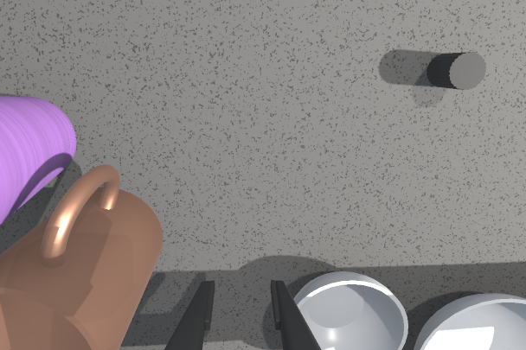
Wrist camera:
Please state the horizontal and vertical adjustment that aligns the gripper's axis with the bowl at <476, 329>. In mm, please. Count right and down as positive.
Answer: [+195, +126]
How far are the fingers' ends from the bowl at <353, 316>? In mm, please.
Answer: 174
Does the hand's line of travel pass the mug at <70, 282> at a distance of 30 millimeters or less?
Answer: No
